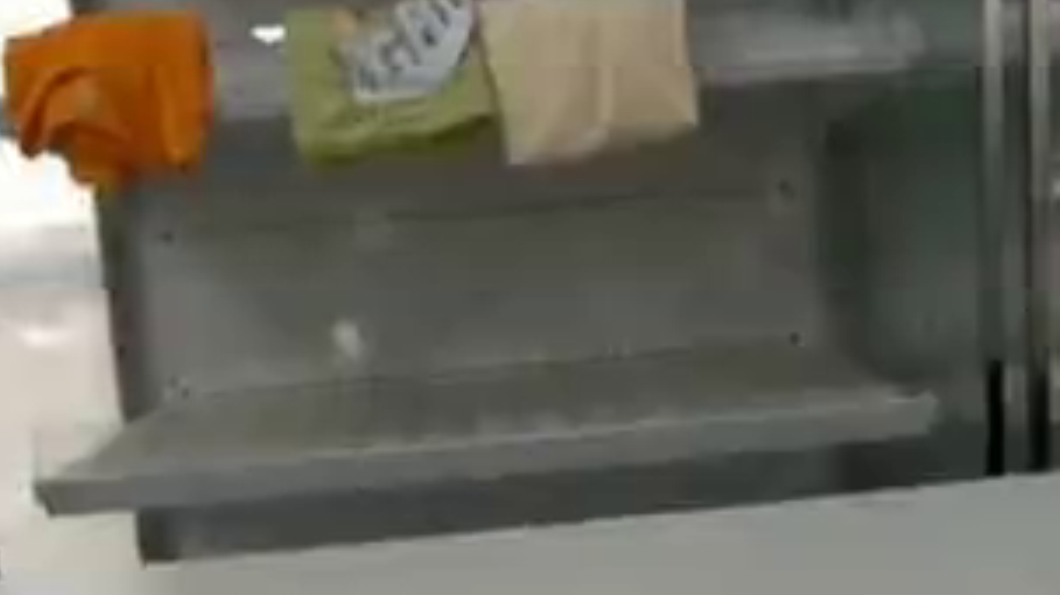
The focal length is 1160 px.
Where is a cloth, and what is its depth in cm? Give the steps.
Pixel: (589, 47)
Edge pixels: (493, 84), (687, 56)
Span in pixels = √((687 - 493)² + (84 - 56)²) = 196 px
True span ≈ 18.6 cm
Depth = focal length · true span / span in pixels = 1160 · 18.6 / 196 = 110.1 cm
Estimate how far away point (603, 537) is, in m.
0.603
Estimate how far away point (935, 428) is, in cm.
122.3
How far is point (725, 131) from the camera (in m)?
1.467
